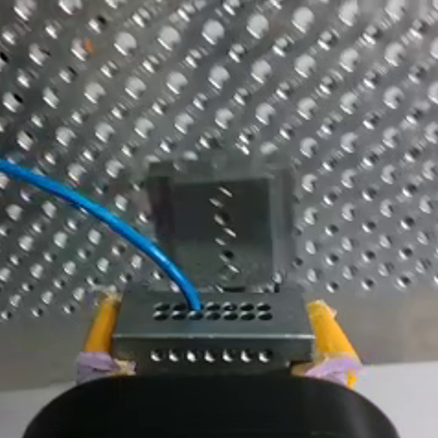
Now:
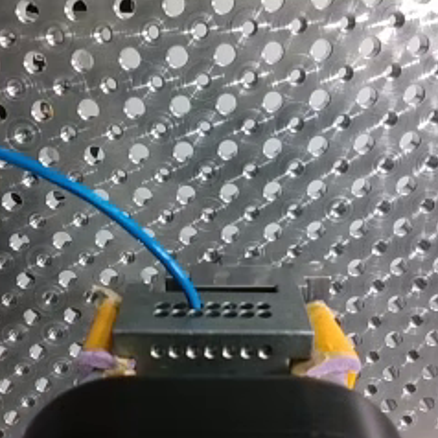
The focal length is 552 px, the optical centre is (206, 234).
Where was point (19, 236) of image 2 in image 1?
[28, 136]
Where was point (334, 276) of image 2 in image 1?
[328, 150]
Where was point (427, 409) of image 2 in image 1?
[425, 270]
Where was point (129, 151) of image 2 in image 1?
[118, 44]
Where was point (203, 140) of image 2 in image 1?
[189, 26]
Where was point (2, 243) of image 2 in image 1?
[12, 143]
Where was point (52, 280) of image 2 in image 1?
[63, 175]
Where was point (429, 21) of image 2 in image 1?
out of view
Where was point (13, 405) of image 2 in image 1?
[46, 287]
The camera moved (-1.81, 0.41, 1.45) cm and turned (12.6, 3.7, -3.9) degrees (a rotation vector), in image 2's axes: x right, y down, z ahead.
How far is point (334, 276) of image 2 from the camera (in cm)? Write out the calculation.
Same point in image 1: (328, 150)
Lens distortion: small
Without the rotation = (328, 150) rotated by (-12.6, -3.7, 3.9) degrees = (291, 279)
Disparity in x = 291 - 334 = -43 px
Pixels from centre = 291 - 206 = 85 px
Depth = (focal length * move right - pixels from centre * move ahead) / disparity = (552 * (-1.81) - 85 * 1.45) / (-43) = (-999.12 - 123.25) / (-43) = -1122.37 / (-43) = 26.1 cm
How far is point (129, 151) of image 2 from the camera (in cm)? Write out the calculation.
Same point in image 1: (118, 44)
Lens distortion: small
Without the rotation = (118, 44) rotated by (-12.6, -3.7, 3.9) degrees = (95, 164)
Disparity in x = 95 - 129 = -34 px
Pixels from centre = 95 - 206 = -111 px
Depth = (focal length * move right - pixels from centre * move ahead) / disparity = (552 * (-1.81) - (-111) * 1.45) / (-34) = (-999.12 - (-160.95)) / (-34) = -838.17 / (-34) = 24.7 cm
